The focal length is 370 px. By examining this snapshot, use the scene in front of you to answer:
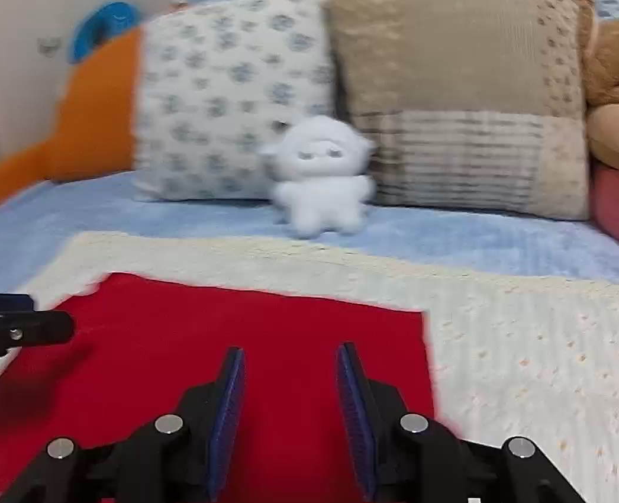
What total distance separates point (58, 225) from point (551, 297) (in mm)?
854

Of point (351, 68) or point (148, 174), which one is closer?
point (351, 68)

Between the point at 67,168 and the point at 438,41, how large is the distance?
996 millimetres

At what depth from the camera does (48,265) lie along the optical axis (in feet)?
1.627

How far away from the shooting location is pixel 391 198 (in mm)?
526

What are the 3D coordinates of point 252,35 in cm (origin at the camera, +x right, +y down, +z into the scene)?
(-8.5, -34.0, 49.5)

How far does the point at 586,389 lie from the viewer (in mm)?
219

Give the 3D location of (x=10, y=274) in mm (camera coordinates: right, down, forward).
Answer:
(-526, 36, 483)

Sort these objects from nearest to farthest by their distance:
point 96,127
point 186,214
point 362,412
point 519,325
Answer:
point 362,412, point 519,325, point 186,214, point 96,127

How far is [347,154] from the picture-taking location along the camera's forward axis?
0.476 meters

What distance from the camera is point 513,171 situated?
1.402 ft

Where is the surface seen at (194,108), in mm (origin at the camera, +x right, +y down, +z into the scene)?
(-183, -232, 535)

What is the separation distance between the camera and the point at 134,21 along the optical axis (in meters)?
0.952

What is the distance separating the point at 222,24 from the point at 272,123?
20.7 centimetres

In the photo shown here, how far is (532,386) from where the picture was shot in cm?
23.8

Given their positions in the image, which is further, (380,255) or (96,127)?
(96,127)

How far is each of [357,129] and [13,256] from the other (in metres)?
0.673

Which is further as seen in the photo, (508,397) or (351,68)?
(351,68)

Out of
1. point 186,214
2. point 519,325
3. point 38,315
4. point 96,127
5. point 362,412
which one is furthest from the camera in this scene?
point 96,127

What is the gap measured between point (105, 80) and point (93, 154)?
20.4 centimetres

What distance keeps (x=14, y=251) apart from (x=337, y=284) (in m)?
0.647

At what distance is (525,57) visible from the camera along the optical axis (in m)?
0.361

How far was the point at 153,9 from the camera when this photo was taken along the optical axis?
953mm
